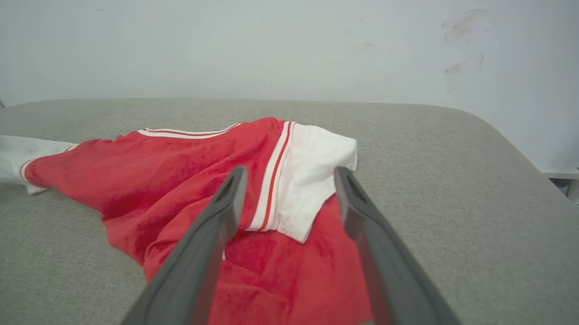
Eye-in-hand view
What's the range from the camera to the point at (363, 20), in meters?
About 0.473 m

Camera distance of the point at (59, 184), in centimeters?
About 21.5 cm

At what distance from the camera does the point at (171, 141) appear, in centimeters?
About 29.6 cm

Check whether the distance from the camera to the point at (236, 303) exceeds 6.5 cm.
Yes

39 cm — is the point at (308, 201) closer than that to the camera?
Yes

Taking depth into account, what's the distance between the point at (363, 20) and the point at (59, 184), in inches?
About 22.7 in

